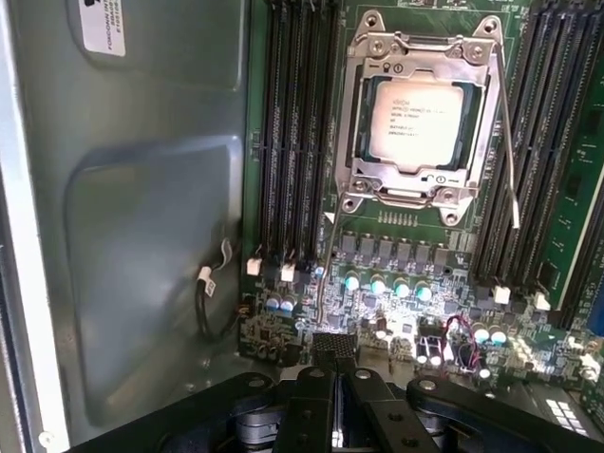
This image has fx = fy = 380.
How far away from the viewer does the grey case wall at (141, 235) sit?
136 mm
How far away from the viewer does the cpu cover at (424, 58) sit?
180 mm
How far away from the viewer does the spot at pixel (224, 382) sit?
108 mm
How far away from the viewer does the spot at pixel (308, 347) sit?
244 mm
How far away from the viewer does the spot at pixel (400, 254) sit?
208 mm
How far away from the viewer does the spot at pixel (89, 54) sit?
96 mm
